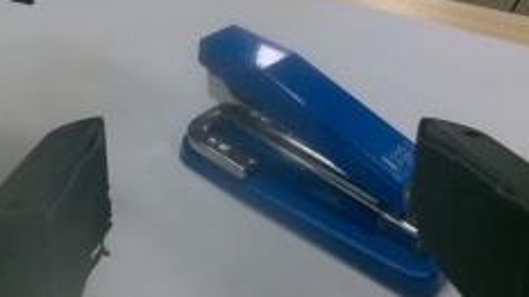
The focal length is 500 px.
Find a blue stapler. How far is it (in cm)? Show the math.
Pixel: (291, 143)
Edge pixels: (283, 223), (359, 102)
Span in pixels = √((359 − 283)² + (223 − 102)²) = 143 px
Actual span ≈ 5.9 cm
Depth = focal length × actual span ÷ span in pixels = 500 × 5.9 ÷ 143 = 20.6 cm
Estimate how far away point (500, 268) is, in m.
0.072
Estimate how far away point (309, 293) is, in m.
0.180
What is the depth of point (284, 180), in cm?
21.3
